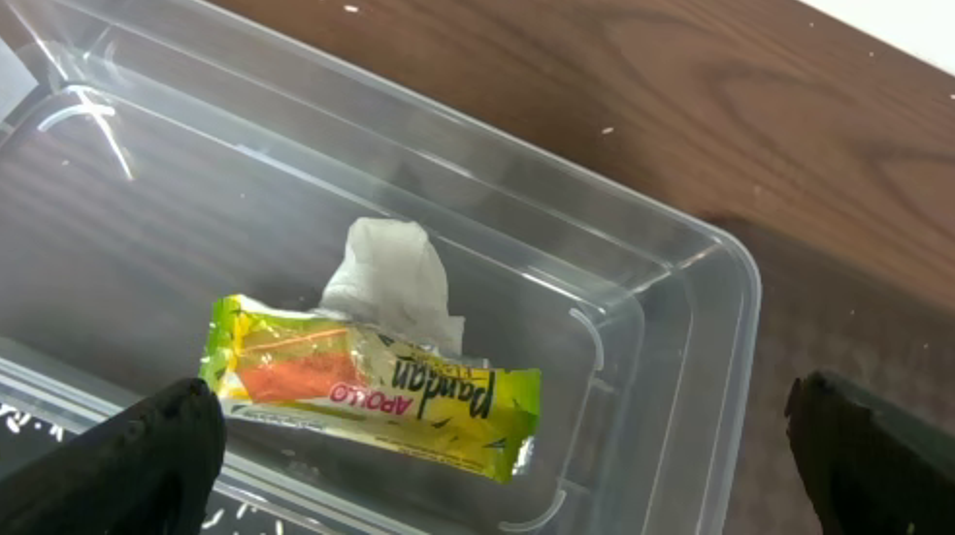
Operator: what's the side-to-side gap from the fingers to the tissue at [387, 289]
Roughly is fine.
Robot: 2 inches to the left
Operator: Compute the distance along the gripper's forward axis from the finger tips to the tissue at [387, 289]. Roughly is fine.
Robot: 6 inches
